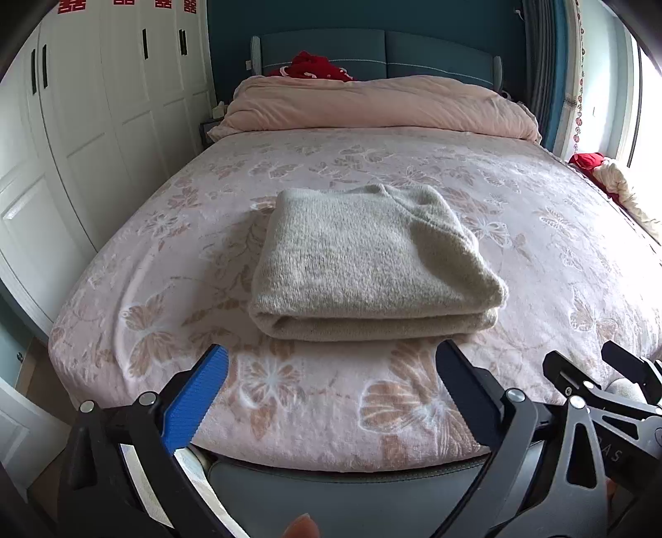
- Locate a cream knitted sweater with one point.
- (368, 265)
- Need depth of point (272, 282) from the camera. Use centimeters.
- Looks like 20.7 centimetres.
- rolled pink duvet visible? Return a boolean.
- true
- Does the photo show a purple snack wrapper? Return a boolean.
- false
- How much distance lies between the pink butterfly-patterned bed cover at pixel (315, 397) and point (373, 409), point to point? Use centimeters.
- Around 5.0 centimetres, point to point.
